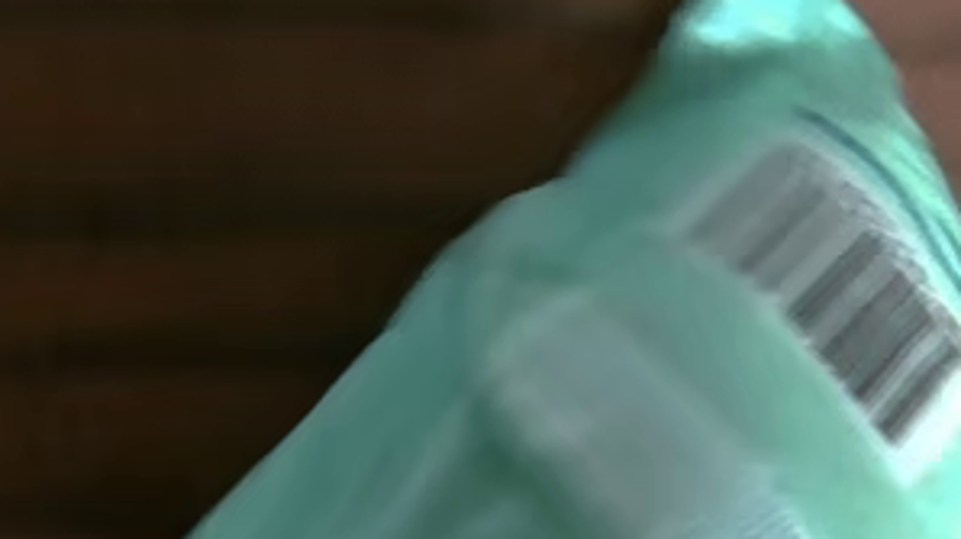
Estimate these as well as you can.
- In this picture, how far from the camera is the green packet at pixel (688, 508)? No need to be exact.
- 8 cm
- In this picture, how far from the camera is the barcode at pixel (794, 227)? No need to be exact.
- 8 cm
